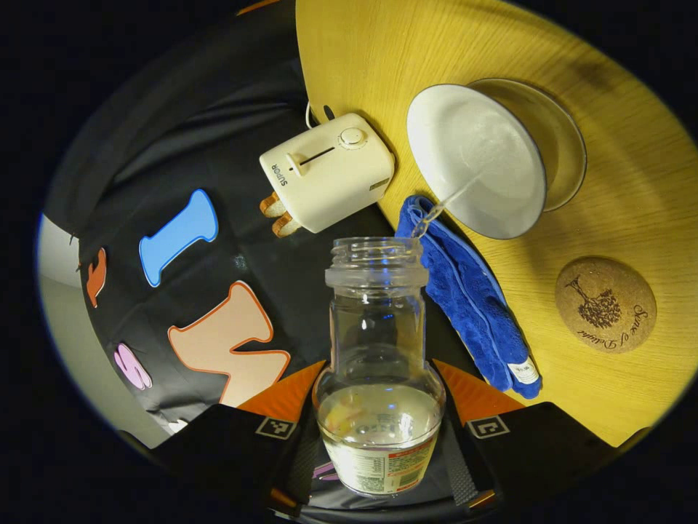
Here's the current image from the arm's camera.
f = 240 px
Which sits in front relative to the camera, the surface at column 217, row 124 or the surface at column 293, row 189? the surface at column 293, row 189
Compared with the surface at column 313, row 418, is the surface at column 350, row 119 closer to the camera? Yes or no? no
Distance of the surface at column 210, row 331 relative to the surface at column 293, row 189? approximately 38.7cm
Camera distance of the surface at column 403, row 291? approximately 8.4cm
Could you work out the distance between the surface at column 313, row 418 and the surface at column 350, row 119? approximately 32.6cm
Is the surface at column 210, row 331 less than 20cm from the camera? Yes or no? no
